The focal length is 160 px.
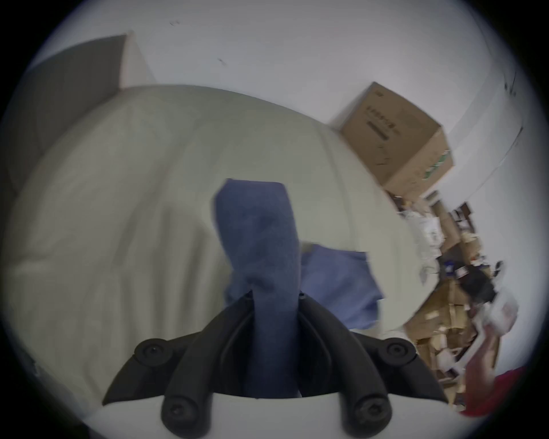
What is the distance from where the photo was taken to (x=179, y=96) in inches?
17.79

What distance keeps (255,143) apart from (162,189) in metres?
0.277

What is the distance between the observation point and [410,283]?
0.382 metres

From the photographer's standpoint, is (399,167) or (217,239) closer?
(217,239)

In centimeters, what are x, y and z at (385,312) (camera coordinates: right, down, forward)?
(25.9, 21.7, 28.2)

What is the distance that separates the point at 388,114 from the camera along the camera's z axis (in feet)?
2.226

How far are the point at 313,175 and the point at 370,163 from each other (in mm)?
652

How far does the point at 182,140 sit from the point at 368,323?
559mm

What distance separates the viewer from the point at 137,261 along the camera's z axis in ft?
0.541

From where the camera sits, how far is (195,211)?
240 millimetres

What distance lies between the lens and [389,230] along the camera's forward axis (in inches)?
18.51

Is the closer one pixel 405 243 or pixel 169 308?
pixel 169 308

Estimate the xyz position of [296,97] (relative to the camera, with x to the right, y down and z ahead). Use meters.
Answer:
(0.137, -0.768, 0.822)

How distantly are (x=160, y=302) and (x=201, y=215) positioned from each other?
0.470ft

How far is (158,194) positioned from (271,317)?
0.861 feet

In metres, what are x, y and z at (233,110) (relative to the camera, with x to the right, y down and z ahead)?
(-0.152, -0.402, 0.495)

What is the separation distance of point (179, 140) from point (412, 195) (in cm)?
130.9

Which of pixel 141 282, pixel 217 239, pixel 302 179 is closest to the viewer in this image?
pixel 141 282

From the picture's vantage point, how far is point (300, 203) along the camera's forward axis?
34.5cm

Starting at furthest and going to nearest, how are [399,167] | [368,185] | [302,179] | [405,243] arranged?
[399,167]
[368,185]
[405,243]
[302,179]

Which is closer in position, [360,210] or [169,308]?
[169,308]

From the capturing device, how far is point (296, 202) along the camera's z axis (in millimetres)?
342

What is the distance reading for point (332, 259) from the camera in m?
0.282
